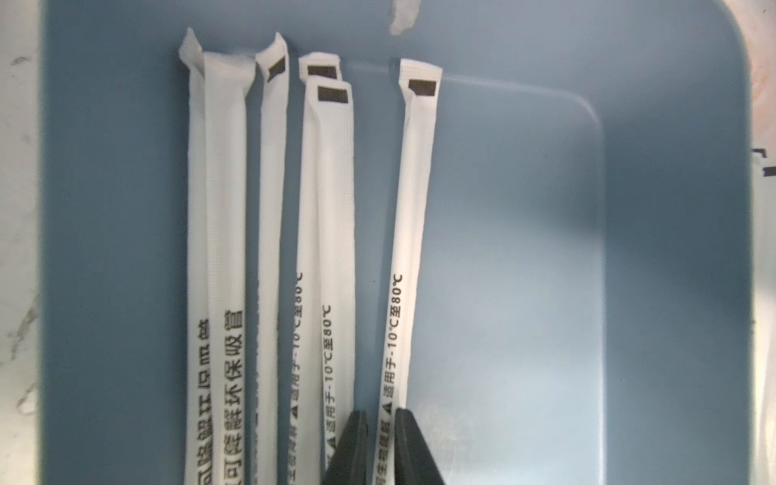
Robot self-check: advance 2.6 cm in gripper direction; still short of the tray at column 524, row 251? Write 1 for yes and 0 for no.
1

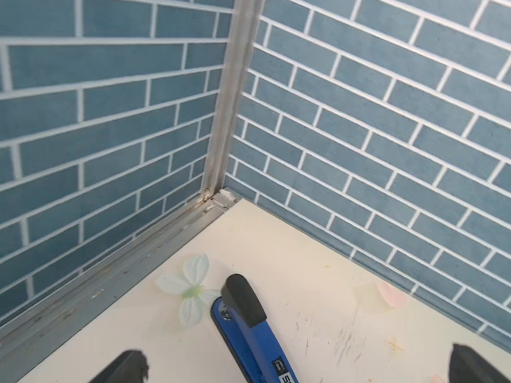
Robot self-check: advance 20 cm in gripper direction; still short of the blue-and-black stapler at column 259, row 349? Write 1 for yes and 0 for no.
0

